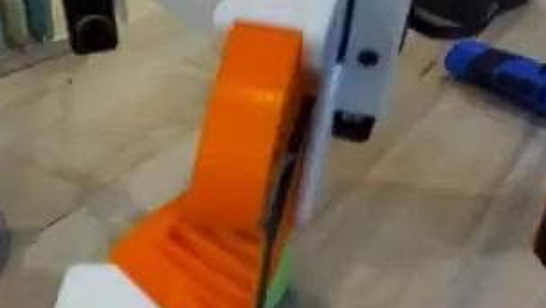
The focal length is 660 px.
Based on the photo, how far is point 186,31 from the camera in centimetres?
68.9

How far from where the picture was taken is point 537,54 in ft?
2.414

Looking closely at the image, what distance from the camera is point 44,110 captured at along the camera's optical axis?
1.757ft

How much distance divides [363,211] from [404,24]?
25.7 centimetres

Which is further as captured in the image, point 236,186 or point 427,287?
point 427,287

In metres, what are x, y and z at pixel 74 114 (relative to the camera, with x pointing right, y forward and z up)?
(-0.164, 0.538, 0.033)

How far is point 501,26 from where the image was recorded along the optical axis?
797 millimetres

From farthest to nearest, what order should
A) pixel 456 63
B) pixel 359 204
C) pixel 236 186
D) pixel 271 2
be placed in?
pixel 456 63 → pixel 359 204 → pixel 271 2 → pixel 236 186

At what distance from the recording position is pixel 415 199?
0.490 m

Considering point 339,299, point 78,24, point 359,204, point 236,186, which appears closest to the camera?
point 236,186

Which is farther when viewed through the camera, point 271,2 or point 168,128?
point 168,128

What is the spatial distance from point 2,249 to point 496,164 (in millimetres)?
379

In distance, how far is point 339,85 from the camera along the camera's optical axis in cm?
24.5

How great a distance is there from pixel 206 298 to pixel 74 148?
1.321 ft

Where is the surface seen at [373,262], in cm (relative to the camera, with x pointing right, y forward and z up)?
(6.5, 42.6, -7.0)

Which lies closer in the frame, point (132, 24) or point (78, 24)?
point (78, 24)

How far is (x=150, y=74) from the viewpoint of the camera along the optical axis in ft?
1.994

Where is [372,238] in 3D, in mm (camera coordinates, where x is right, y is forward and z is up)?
(67, 446, -58)

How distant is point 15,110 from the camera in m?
0.531

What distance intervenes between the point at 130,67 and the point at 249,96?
50.3 centimetres

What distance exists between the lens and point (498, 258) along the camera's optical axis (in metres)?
0.443

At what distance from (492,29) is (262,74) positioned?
706 millimetres

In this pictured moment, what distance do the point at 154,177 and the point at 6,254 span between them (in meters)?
0.121
